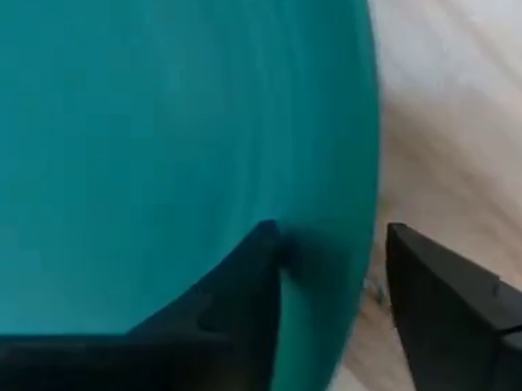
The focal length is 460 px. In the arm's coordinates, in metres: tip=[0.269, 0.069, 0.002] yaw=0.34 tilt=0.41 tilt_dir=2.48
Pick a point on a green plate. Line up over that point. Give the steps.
Green plate: pixel (109, 79)
Spot straight below the gripper: (342, 243)
Gap right in the image ≈ -0.061 m
Gap up in the image ≈ 0.041 m
Image right, in the arm's axes = (cos(yaw), sin(yaw)) = (cos(0.34), sin(0.34)) = (0.943, 0.333)
Image up, in the arm's axes = (-sin(yaw), cos(yaw)) = (-0.333, 0.943)
Move = gap right × image right + gap up × image up = -0.061 × (0.943, 0.333) + 0.041 × (-0.333, 0.943) = (-0.071, 0.018) m
Target = tip + move = (0.269, 0.069) + (-0.071, 0.018) = (0.198, 0.087) m
Length of the move = √((-0.071)² + 0.018²) = 0.073 m
Lined up to begin with (within 0.02 m)? 0.073 ≥ 0.02, so no
